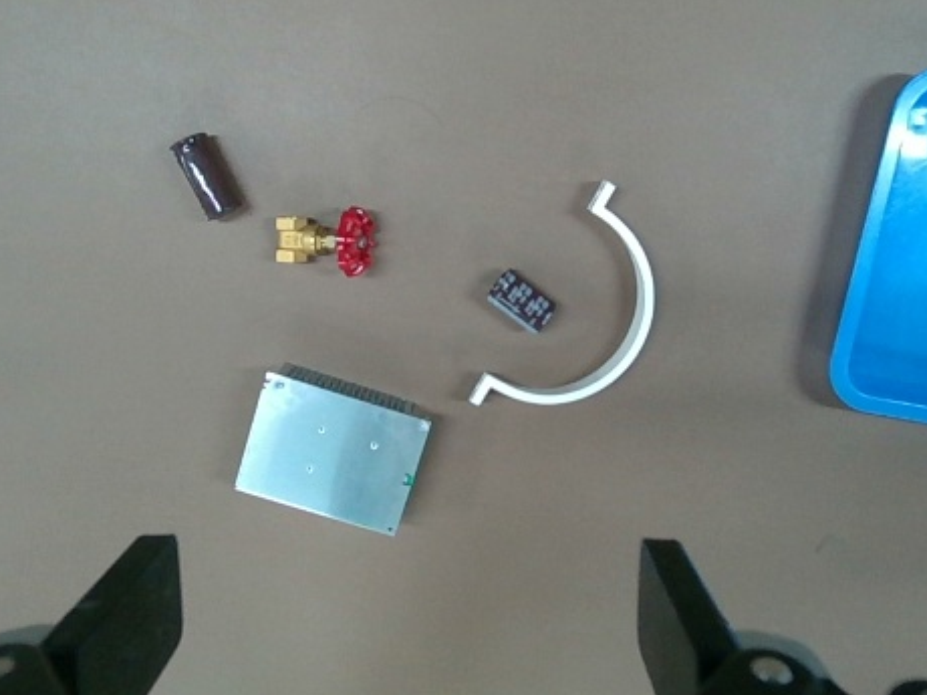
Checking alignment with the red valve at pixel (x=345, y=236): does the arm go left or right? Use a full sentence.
In this image, the red valve at pixel (x=345, y=236) sits on the gripper's left.
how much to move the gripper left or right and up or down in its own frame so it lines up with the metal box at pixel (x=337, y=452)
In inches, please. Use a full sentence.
To center the metal box at pixel (x=337, y=452) on the tool axis, the gripper moves 3.2 in to the left and 4.0 in down.
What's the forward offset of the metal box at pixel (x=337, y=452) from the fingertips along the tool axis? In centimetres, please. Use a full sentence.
Measured along the approach axis, the fingertips are short of the metal box at pixel (x=337, y=452) by 42.5 cm.
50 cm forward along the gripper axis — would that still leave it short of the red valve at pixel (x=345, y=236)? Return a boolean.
false
